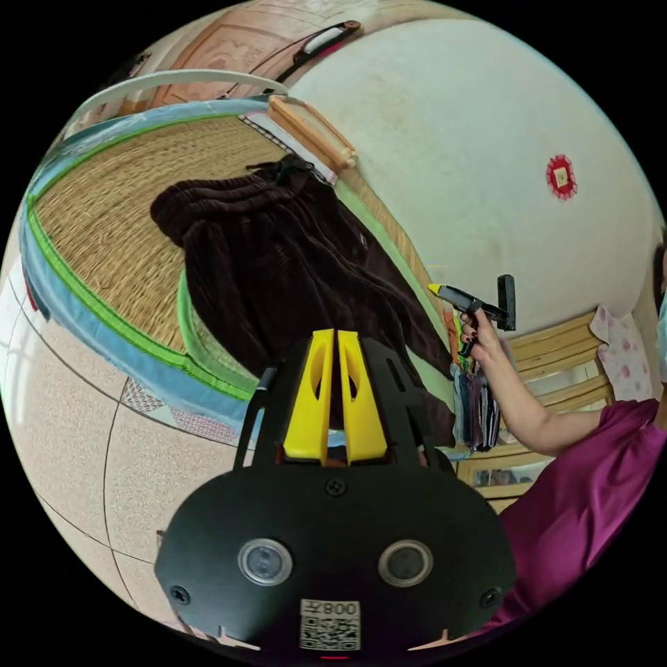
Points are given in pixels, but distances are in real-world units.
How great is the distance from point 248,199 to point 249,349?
25.5 cm

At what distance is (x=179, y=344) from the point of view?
0.653 ft

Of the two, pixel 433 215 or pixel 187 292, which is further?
pixel 433 215

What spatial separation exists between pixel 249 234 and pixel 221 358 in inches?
7.85

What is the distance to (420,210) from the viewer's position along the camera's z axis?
1.035 meters

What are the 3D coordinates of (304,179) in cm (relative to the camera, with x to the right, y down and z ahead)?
(-8.2, -42.0, 40.8)

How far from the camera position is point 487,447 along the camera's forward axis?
119.5cm

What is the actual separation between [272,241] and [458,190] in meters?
1.261

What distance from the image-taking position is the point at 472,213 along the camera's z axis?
0.939 m

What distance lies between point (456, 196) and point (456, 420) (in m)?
1.426

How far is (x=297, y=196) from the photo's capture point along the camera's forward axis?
376mm

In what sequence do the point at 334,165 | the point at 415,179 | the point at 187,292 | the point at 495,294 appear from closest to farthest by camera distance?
the point at 187,292
the point at 334,165
the point at 415,179
the point at 495,294

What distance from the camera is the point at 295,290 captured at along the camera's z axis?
34.1 centimetres

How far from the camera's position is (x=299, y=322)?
335mm

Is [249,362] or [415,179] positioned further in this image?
[415,179]

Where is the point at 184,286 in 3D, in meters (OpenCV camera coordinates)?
(-0.205, -0.072, 0.212)

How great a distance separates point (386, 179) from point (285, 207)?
3.287ft

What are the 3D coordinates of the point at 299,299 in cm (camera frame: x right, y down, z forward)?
(-6.5, -7.4, 34.5)

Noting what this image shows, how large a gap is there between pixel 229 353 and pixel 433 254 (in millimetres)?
1506

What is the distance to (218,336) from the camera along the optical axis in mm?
233

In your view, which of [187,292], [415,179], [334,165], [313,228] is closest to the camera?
[187,292]

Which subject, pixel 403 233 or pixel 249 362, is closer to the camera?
pixel 249 362

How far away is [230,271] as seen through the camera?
243 mm
